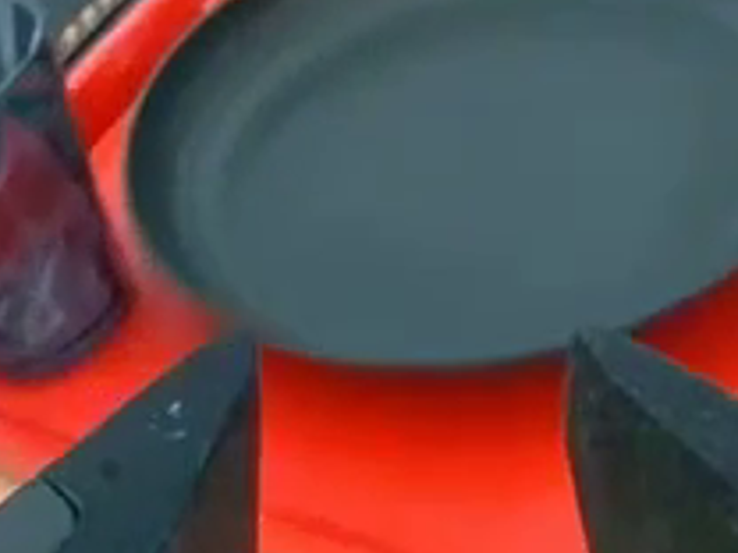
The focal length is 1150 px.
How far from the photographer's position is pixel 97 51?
494 mm

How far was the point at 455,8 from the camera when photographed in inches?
18.67

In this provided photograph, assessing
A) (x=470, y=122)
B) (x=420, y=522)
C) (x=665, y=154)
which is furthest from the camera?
(x=470, y=122)

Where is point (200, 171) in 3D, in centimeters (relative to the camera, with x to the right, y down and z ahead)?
(-6.4, -4.0, 43.1)

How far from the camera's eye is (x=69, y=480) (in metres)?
0.075

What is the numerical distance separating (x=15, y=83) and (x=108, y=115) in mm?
166

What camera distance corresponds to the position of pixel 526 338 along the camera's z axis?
0.346 metres

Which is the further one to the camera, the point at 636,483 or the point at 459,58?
the point at 459,58

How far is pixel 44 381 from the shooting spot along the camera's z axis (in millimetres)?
394

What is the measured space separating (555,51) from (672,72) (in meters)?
0.049

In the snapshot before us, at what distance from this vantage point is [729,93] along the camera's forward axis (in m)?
0.400

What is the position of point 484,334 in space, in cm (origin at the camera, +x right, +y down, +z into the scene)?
(3.4, 1.7, 35.2)

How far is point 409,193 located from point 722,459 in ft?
1.100

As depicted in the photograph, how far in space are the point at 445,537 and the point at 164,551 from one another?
10.10 inches

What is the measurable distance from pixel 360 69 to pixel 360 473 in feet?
0.616

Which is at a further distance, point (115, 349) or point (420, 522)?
point (115, 349)

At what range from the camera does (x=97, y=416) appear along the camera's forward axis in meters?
0.380

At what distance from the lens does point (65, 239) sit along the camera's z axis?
36.9cm

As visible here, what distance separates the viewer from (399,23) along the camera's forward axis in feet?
1.559

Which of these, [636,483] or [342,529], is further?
[342,529]

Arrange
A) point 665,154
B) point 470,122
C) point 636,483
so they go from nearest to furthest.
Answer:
point 636,483
point 665,154
point 470,122

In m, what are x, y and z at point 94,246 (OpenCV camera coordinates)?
(-0.093, -0.010, 0.384)

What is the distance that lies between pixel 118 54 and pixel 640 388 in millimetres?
437
